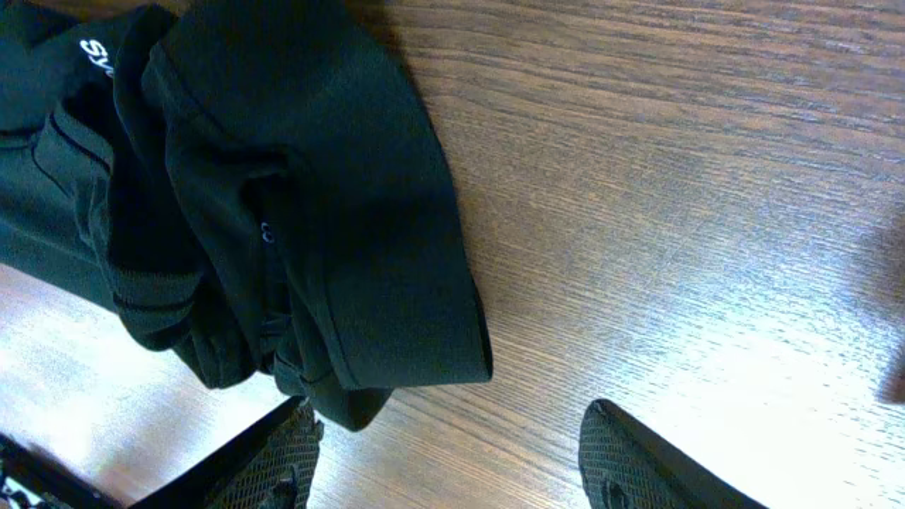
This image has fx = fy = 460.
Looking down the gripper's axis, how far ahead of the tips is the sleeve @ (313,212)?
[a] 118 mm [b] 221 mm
[a]

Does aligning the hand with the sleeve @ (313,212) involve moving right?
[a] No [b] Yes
[a]

